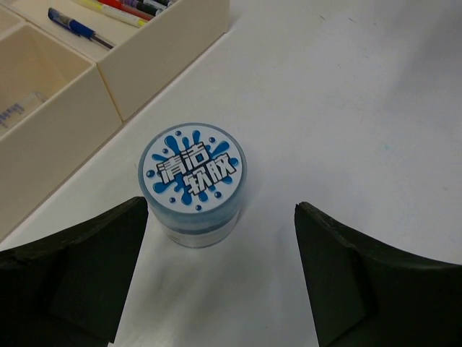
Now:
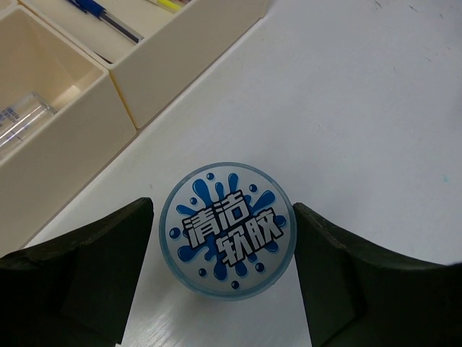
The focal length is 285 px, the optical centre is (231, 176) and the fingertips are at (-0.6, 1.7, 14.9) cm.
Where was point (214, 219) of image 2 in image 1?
[181, 163]
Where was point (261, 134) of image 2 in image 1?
[230, 121]
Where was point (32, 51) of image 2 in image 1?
[35, 58]
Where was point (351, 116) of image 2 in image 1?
[304, 102]
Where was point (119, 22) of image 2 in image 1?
[107, 41]
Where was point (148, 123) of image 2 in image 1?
[132, 117]
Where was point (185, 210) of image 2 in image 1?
[158, 157]
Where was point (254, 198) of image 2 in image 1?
[213, 147]
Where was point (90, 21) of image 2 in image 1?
[83, 42]
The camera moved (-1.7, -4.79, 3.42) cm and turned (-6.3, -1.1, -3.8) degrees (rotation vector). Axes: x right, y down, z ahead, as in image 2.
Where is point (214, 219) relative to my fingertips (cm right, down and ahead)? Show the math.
In image 1: (181, 163)
Lens distortion: small
Without the rotation = (181, 163) rotated by (6.3, 1.1, 3.8) degrees = (188, 128)
Parallax in y = 128 − 219 = -91 px
Pixels from centre = 128 − 176 = -48 px
Depth = (focal length × move down − pixels from centre × move ahead) / parallax = (285 × (-4.79) − (-48) × 3.42) / (-91) = (-1365.15 − (-164.16)) / (-91) = -1200.99 / (-91) = 13.2 cm
Right of the camera = (x − centre x) × depth / focal length = (214 − 231) × 13.2 / 285 = -0.8 cm
Down from the camera = (y − centre y) × depth / focal length = (219 − 176) × 13.2 / 285 = 2.0 cm
Offset = (right, down, depth) − fingertips = (-0.8, 2.0, 13.2) − (-0.6, 1.7, 14.9) = (-0.2, 0.3, -1.7) cm
If I closed now, would that point be between the fingertips? maybe
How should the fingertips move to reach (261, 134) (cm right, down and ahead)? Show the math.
In image 1: (230, 121)
Lens distortion: small
Without the rotation = (230, 121) rotated by (6.3, 1.1, 3.8) degrees = (240, 88)
Parallax in y = 88 − 134 = -46 px
Pixels from centre = 88 − 176 = -88 px
Depth = (focal length × move down − pixels from centre × move ahead) / parallax = (285 × (-4.79) − (-88) × 3.42) / (-46) = (-1365.15 − (-300.96)) / (-46) = -1064.19 / (-46) = 23.1 cm
Right of the camera = (x − centre x) × depth / focal length = (261 − 231) × 23.1 / 285 = 2.4 cm
Down from the camera = (y − centre y) × depth / focal length = (134 − 176) × 23.1 / 285 = -3.4 cm
Offset = (right, down, depth) − fingertips = (2.4, -3.4, 23.1) − (-0.6, 1.7, 14.9) = (3.0, -5.1, 8.2) cm
If I closed now, would that point be between the fingertips? no
